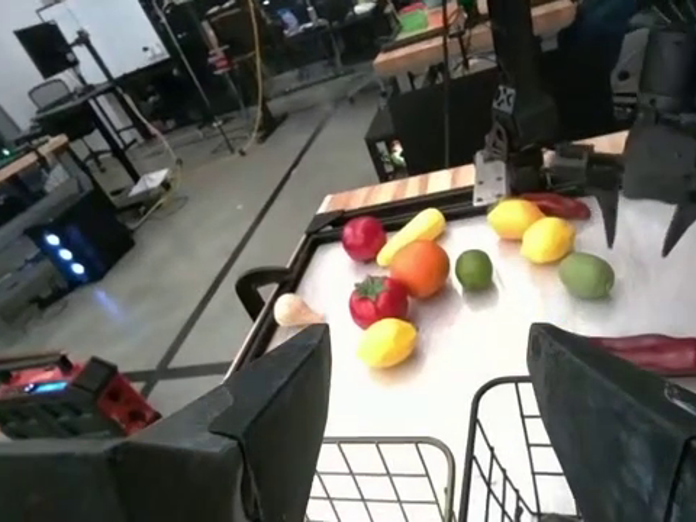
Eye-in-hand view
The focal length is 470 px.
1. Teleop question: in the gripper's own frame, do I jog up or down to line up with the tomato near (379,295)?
down
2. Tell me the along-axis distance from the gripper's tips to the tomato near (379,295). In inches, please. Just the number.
16
